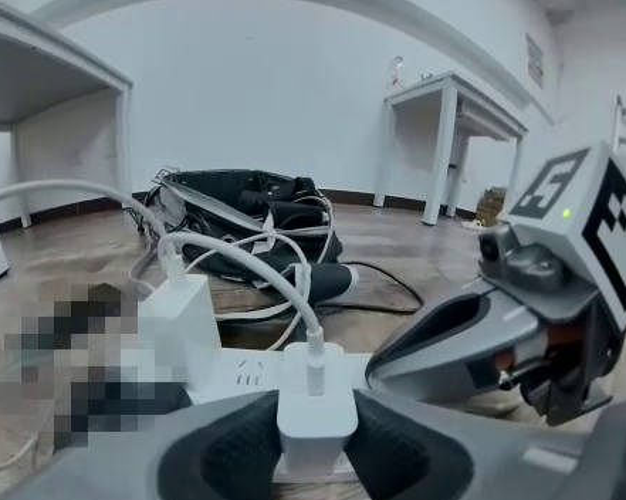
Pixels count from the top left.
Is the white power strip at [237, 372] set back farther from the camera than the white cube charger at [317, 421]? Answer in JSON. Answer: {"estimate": true}
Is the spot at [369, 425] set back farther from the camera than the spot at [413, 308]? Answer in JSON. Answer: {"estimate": false}
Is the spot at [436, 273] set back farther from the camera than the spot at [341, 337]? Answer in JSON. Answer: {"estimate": true}
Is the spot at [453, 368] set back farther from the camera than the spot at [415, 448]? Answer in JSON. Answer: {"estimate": true}
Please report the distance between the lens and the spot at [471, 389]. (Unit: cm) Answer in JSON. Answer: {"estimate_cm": 8.5}
